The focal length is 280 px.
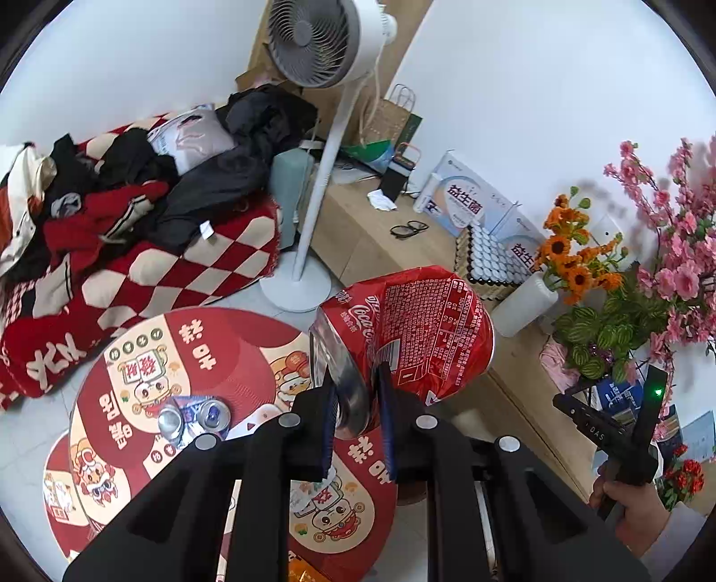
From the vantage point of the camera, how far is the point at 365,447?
42.1 centimetres

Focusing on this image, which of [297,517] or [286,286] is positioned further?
[286,286]

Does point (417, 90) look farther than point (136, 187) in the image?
Yes

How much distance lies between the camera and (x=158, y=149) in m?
0.585

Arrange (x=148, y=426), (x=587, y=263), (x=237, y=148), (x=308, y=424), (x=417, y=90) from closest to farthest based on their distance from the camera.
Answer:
(x=308, y=424) → (x=148, y=426) → (x=587, y=263) → (x=237, y=148) → (x=417, y=90)

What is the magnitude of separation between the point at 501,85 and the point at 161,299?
126.5 centimetres

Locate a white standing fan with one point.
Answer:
[313, 40]

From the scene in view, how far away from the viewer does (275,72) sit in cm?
83.3

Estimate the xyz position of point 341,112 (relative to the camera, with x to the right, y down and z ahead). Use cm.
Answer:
(-3.7, -46.8, 58.4)

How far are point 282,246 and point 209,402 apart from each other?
2.462 feet

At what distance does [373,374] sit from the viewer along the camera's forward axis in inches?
4.22

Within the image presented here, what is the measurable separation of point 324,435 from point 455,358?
0.087 m

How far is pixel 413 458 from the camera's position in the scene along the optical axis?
0.066 meters

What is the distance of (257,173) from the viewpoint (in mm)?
637

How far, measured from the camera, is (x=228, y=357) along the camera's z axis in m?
0.430

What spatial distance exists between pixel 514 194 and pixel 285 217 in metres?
0.777

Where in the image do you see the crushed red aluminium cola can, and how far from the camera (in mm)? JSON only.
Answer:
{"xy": [415, 331], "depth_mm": 132}

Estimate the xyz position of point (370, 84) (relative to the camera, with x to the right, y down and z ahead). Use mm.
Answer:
(55, -810, 815)

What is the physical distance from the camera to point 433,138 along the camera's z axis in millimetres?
862
